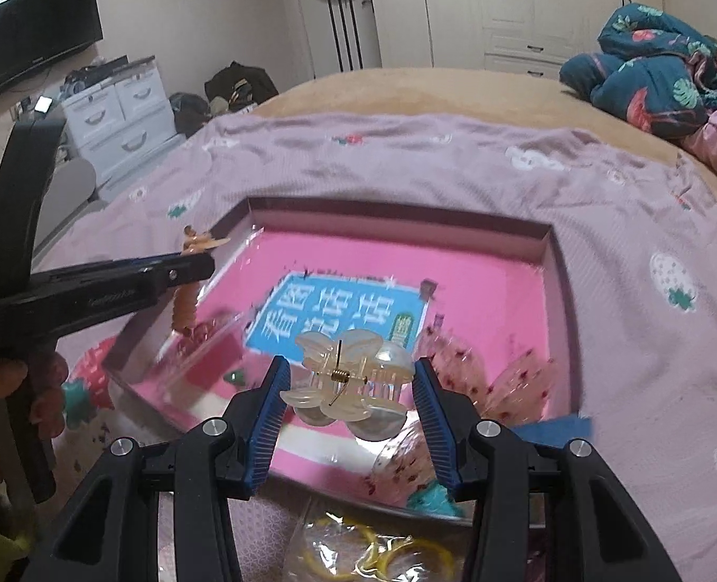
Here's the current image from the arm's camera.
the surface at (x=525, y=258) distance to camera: 0.256 m
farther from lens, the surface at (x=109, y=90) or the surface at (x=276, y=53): The surface at (x=276, y=53)
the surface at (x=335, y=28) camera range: 2.353 m
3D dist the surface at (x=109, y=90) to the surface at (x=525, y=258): 1.548 m
